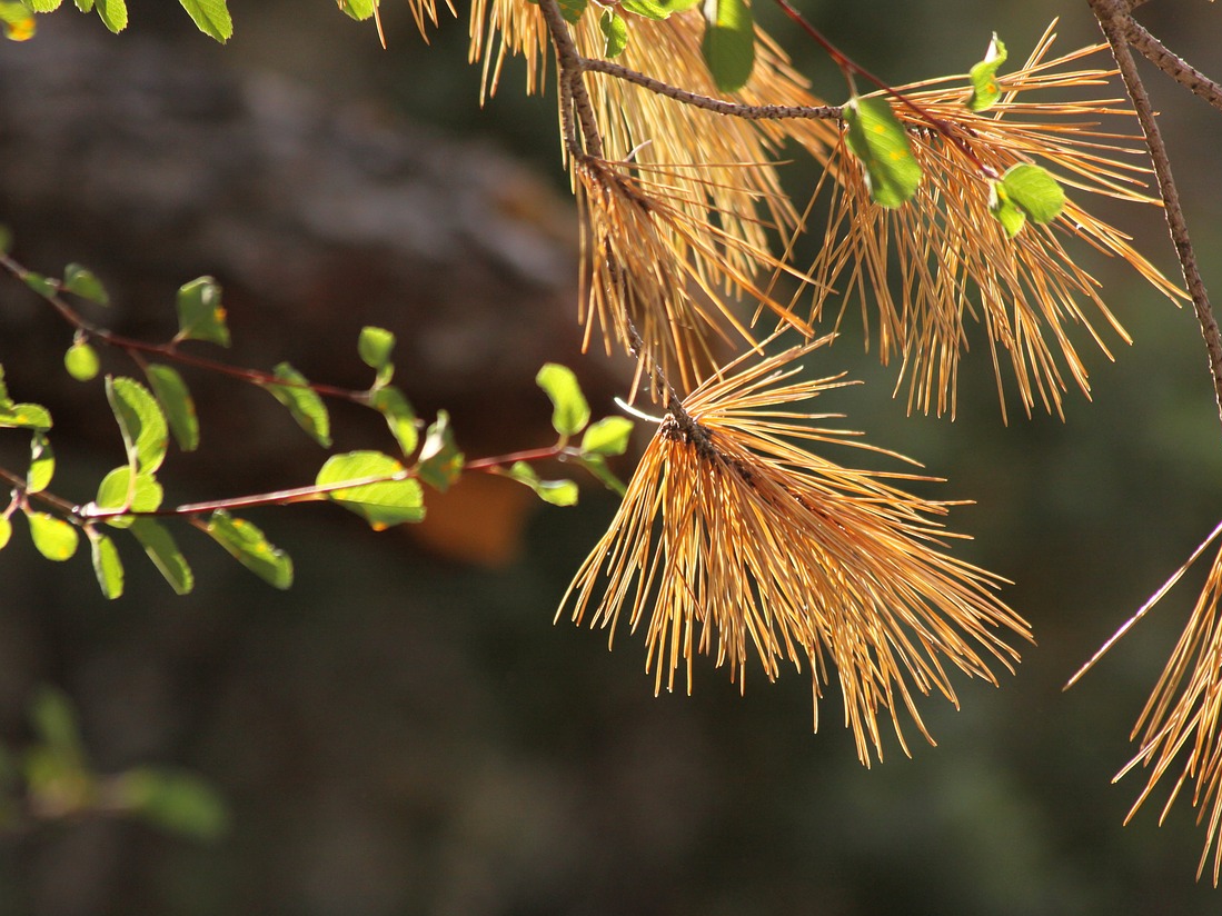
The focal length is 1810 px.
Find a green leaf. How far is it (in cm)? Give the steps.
Location: (881, 150)
Edge pixels: (858, 97), (903, 202)
Apparent size = √((903 − 858)² + (202 − 97)²) = 114 px
Physical size ≈ 3.5 cm
Depth = focal length × physical size ÷ apparent size = 1810 × 3.5 ÷ 114 = 55.6 cm
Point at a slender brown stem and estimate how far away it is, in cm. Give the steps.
Location: (707, 99)
Edge pixels: (583, 65), (836, 118)
Apparent size = √((836 − 583)² + (118 − 65)²) = 258 px
Physical size ≈ 8.8 cm
Depth = focal length × physical size ÷ apparent size = 1810 × 8.8 ÷ 258 = 61.7 cm
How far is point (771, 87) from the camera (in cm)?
82.1
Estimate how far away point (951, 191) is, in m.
0.682
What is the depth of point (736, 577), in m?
0.684
